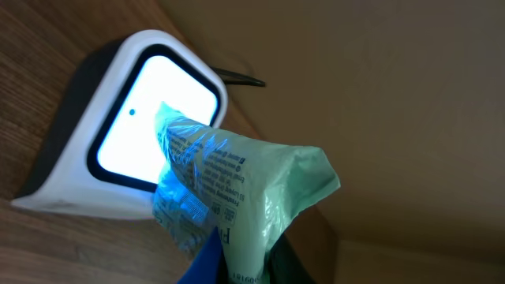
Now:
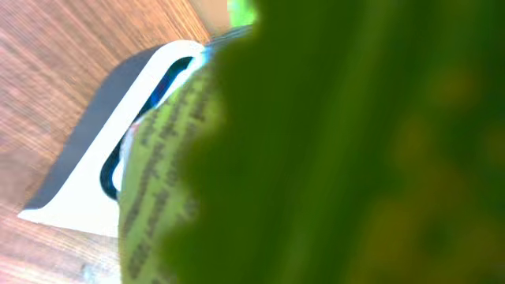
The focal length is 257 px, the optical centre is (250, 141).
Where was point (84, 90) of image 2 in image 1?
[55, 84]
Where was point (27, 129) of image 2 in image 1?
[4, 125]
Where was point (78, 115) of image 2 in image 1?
[53, 107]
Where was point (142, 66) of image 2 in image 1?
[114, 55]
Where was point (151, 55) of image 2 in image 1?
[122, 44]
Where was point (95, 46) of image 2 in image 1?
[60, 38]
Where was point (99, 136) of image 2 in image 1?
[82, 122]
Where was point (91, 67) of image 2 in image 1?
[60, 60]
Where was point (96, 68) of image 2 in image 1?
[65, 60]
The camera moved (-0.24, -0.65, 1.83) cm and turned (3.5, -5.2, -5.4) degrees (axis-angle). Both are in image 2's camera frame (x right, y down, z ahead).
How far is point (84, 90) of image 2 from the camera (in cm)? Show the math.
Match in image 1: (55, 84)
Lens distortion: small
With the camera's turn undone = (55, 84) rotated by (-3.5, 5.2, 5.4) degrees = (97, 87)
Parallax in x = 97 − 84 = 13 px
Pixels from centre = 97 − 250 = -153 px
Depth = (focal length × move right − pixels from centre × move ahead) ÷ parallax = (257 × (-0.24) − (-153) × 1.83) ÷ 13 = (-61.68 − (-279.99)) ÷ 13 = 218.31 ÷ 13 = 16.8 cm
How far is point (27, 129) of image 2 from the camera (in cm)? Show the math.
Match in image 1: (4, 125)
Lens distortion: small
With the camera's turn undone = (4, 125) rotated by (-3.5, 5.2, 5.4) degrees = (48, 121)
Parallax in x = 48 − 27 = 21 px
Pixels from centre = 48 − 250 = -202 px
Depth = (focal length × move right − pixels from centre × move ahead) ÷ parallax = (257 × (-0.24) − (-202) × 1.83) ÷ 21 = (-61.68 − (-369.66)) ÷ 21 = 307.98 ÷ 21 = 14.7 cm
